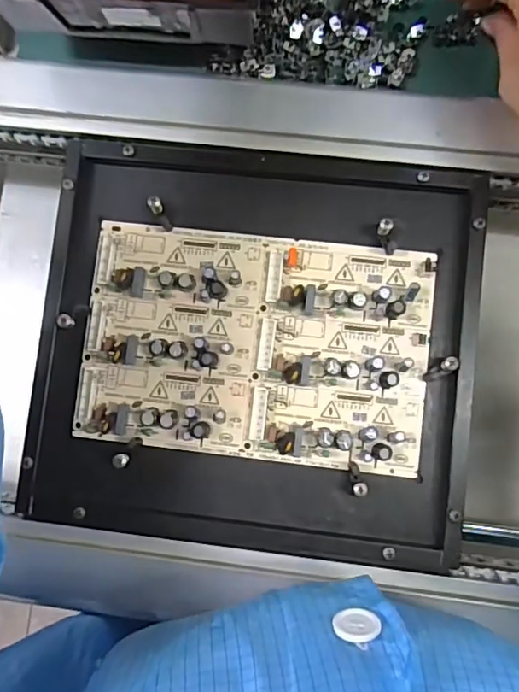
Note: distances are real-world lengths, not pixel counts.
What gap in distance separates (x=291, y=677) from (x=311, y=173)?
10.63 inches

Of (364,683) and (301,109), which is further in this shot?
(301,109)

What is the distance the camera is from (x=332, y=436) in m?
0.32

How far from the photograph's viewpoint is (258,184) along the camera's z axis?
1.231ft

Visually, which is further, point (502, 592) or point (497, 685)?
point (502, 592)

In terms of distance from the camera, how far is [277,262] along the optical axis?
32.8 cm

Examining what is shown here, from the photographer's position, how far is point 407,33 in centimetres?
33.3

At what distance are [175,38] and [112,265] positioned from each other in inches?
5.35

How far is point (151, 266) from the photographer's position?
33.9 centimetres

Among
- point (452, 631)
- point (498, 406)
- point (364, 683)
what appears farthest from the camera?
point (498, 406)

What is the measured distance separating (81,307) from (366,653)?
0.24 m

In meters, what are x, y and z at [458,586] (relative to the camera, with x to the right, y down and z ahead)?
(0.116, 0.140, 0.312)

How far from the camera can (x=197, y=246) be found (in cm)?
33.7

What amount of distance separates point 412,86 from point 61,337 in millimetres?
269

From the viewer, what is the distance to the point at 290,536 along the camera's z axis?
31.4 centimetres

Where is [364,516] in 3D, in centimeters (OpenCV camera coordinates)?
(6.2, 10.1, 31.9)

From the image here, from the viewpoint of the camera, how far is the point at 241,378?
33.0 cm

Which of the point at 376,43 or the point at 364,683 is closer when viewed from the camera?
the point at 364,683

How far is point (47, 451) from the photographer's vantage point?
0.33 metres

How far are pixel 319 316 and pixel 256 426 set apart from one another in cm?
7.7

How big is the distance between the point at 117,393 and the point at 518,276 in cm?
32.8

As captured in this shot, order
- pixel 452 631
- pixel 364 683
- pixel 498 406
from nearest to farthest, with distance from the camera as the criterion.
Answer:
pixel 364 683 < pixel 452 631 < pixel 498 406

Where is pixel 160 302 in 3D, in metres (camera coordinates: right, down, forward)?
(-0.062, -0.027, 0.335)
